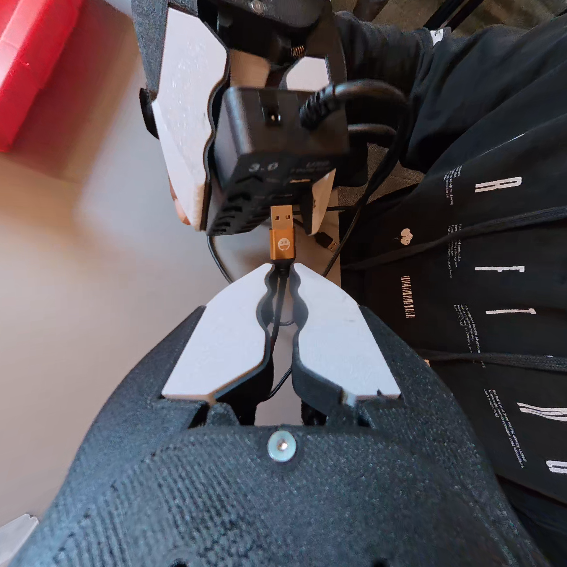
From the lens, the spot at [480, 440] is about 22.9 cm away.
Looking through the camera, the spot at [244, 422] is about 26.6 cm away.
The spot at [517, 468] sits 20.9 cm from the camera.
